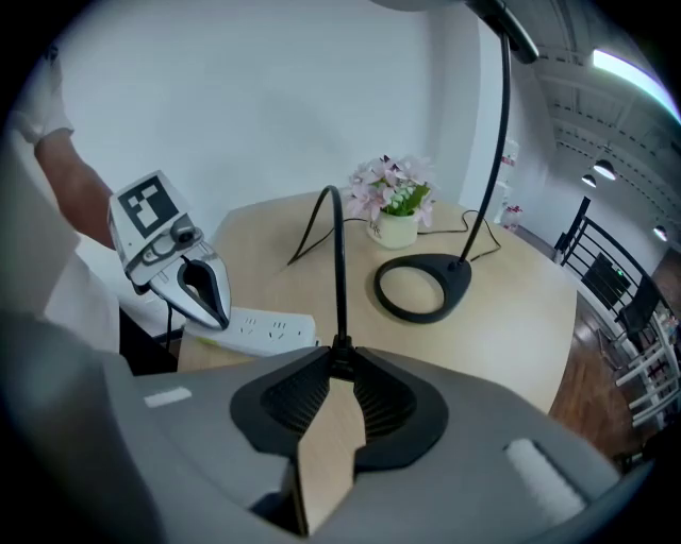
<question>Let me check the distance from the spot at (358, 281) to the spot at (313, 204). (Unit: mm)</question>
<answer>about 439 millimetres</answer>
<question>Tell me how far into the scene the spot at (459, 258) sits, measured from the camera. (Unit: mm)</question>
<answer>about 299 millimetres</answer>
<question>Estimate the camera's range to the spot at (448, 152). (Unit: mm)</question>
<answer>about 764 millimetres</answer>
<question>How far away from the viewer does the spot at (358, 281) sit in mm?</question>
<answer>about 290 millimetres</answer>
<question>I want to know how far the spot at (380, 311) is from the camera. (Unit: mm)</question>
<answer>about 240 millimetres</answer>
